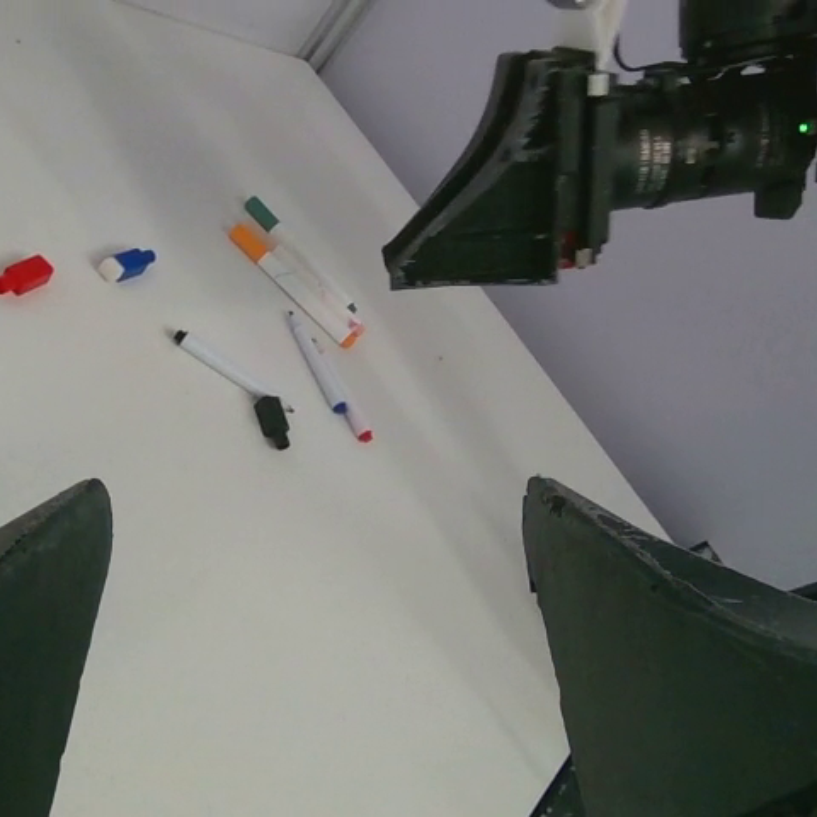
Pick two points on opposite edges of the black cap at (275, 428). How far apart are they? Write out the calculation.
Real size: about 3.3 cm
Edges: (266, 398), (282, 450)
Size in pixels = sqrt((282 - 266)^2 + (450 - 398)^2) = 54 px
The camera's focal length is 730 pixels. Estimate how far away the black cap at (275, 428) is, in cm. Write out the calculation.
Depth = focal length * real size / size in pixels = 730 * 3.3 / 54 = 44.6 cm
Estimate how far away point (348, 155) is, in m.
0.775
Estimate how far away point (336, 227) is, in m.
0.656
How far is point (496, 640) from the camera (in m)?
0.460
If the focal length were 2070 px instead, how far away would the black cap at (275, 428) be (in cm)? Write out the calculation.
Depth = focal length * real size / size in pixels = 2070 * 3.3 / 54 = 126.5 cm
